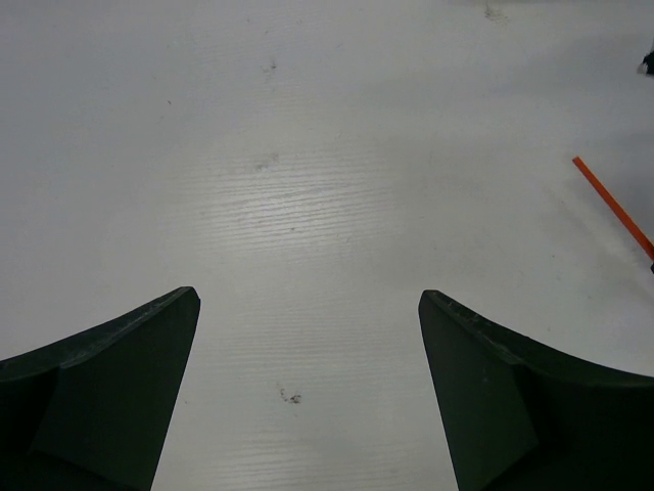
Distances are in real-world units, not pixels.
A straight line from pixel (x=431, y=15) to pixel (x=348, y=358) would be 29.6 cm long.
Pixel (x=626, y=152) is at a depth of 31.0 cm.
The depth of pixel (x=101, y=399) is 8.7 cm.
The depth at pixel (x=431, y=15) is 34.1 cm.
